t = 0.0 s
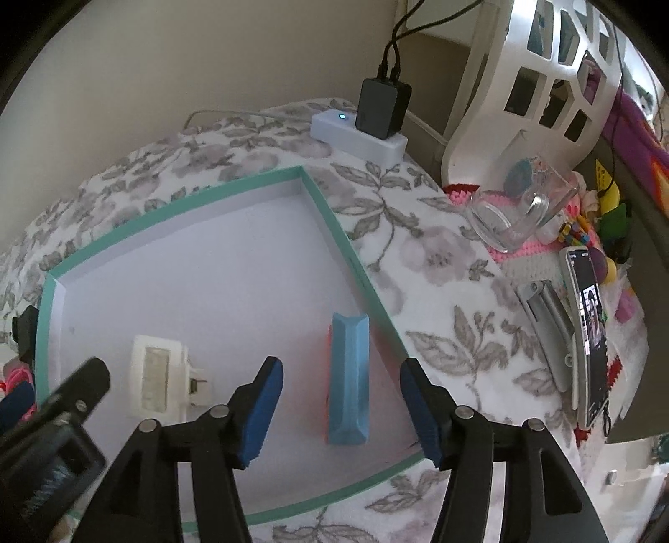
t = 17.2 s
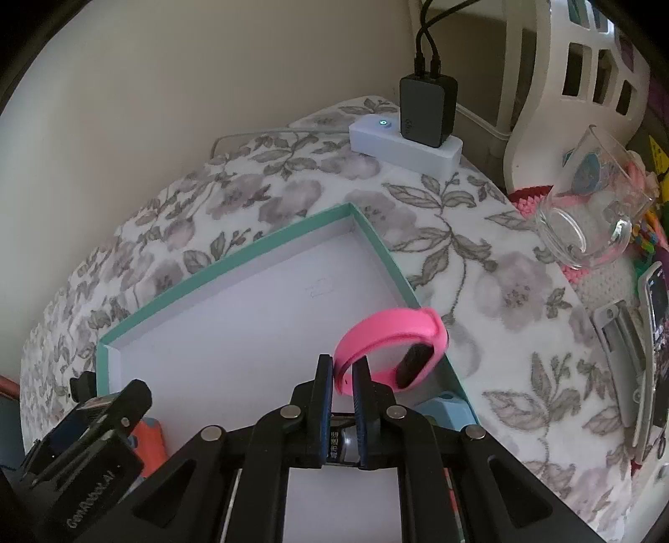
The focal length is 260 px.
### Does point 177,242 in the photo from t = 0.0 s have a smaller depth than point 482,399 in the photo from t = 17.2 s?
No.

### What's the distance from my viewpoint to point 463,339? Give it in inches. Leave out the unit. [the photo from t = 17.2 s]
6.2

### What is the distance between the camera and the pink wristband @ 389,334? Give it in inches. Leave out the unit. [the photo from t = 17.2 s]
4.2

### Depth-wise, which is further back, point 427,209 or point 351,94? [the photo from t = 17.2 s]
point 351,94

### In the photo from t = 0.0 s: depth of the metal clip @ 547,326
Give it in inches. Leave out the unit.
7.4

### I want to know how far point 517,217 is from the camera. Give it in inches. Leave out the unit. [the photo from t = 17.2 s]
7.4

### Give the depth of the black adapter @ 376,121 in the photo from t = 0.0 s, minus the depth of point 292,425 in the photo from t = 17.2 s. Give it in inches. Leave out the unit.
6.0

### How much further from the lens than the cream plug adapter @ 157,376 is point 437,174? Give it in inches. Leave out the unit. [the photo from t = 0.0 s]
9.3

